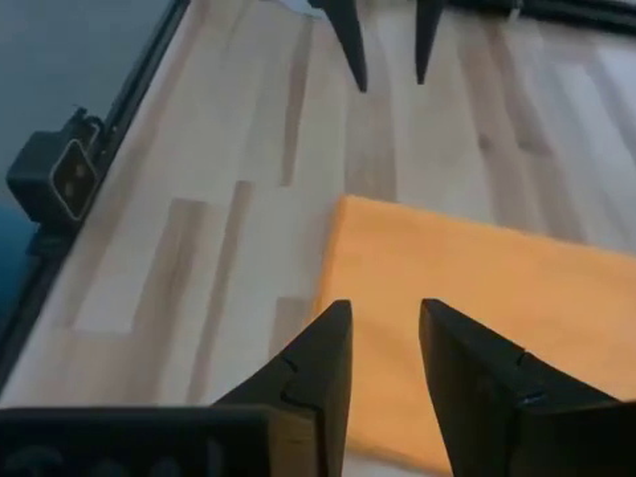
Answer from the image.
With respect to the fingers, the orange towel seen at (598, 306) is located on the right.
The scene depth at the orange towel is 337 millimeters.
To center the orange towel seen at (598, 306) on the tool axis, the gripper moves 188 millimeters to the right and 111 millimeters down.
